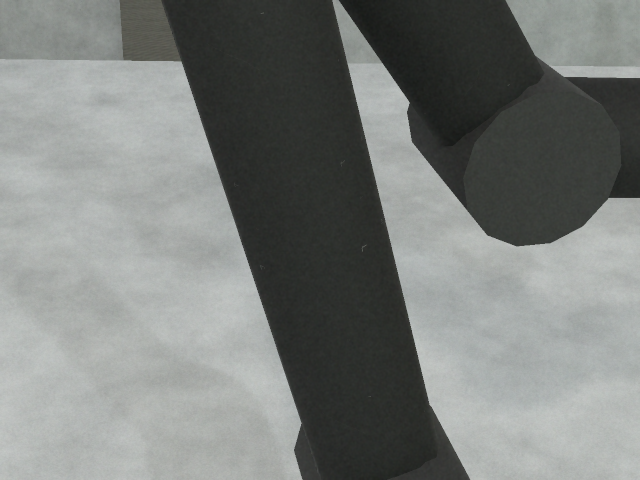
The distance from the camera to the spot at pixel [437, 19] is 27.2 centimeters.
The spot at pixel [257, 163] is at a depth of 24.9 centimeters.
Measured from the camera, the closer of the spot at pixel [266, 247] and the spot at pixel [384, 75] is the spot at pixel [266, 247].
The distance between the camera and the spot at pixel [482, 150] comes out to 30.2 centimeters.
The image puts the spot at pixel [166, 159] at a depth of 83.8 centimeters.
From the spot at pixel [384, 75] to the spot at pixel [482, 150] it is 75.9 centimeters.
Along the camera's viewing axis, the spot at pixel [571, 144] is 30.8 centimeters out.
